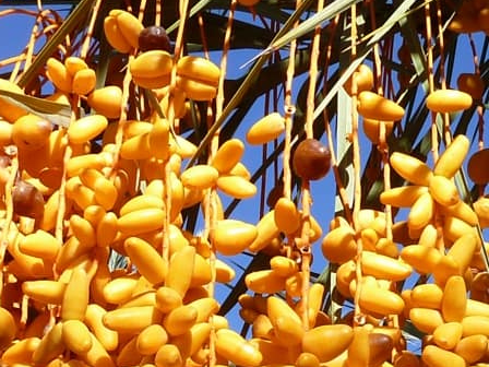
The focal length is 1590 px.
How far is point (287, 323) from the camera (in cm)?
85.3
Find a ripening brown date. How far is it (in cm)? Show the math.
Location: (311, 160)
Edge pixels: (307, 139), (314, 179)
Apparent size = √((314 - 307)² + (179 - 139)²) = 41 px
Real size ≈ 2.4 cm
Distance = focal length · real size / apparent size = 1590 · 2.4 / 41 = 93.1 cm
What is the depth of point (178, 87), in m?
0.987
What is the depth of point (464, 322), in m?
0.883
